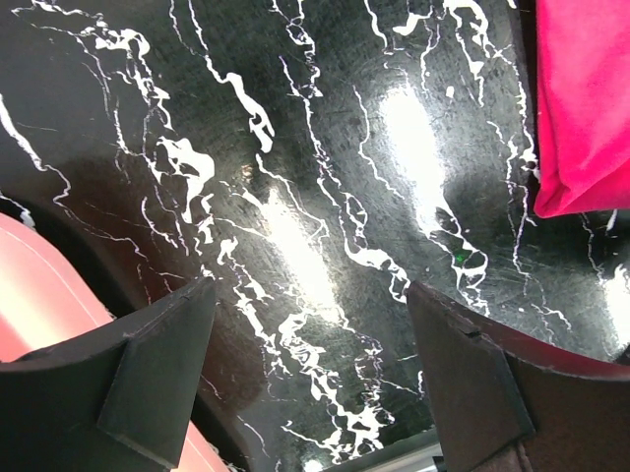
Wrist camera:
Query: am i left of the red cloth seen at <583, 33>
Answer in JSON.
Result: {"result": true}
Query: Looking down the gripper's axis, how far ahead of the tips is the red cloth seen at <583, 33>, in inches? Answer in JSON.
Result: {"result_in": 6.2}
